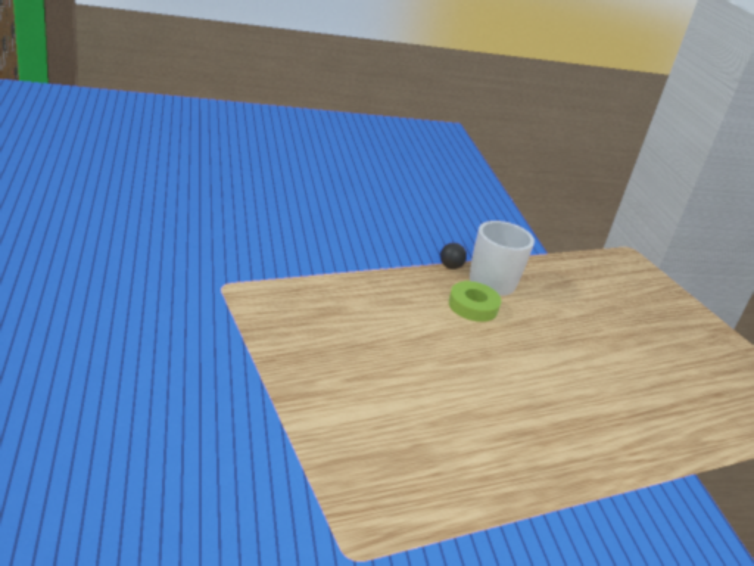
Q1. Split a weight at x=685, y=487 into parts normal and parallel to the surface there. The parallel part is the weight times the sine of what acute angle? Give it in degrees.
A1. 0 deg

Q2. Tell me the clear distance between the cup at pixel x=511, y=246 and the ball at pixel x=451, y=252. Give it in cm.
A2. 0.9 centimeters

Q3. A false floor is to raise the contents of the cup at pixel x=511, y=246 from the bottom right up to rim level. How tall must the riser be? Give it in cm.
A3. 7.1 centimeters

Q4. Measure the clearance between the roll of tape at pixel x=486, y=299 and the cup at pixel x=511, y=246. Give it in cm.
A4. 0.9 centimeters

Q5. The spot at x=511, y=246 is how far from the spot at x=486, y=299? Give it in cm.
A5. 11.1 centimeters

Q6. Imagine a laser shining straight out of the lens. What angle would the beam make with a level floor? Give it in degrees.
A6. 32 deg

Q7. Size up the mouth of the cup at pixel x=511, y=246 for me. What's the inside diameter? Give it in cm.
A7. 6.9 centimeters

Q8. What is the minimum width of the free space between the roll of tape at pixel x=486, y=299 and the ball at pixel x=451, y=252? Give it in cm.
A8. 4.4 centimeters

